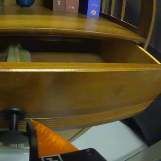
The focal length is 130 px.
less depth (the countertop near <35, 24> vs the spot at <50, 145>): The spot at <50, 145>
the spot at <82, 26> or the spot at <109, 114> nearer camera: The spot at <109, 114>
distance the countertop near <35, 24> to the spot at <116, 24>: 23.4 cm
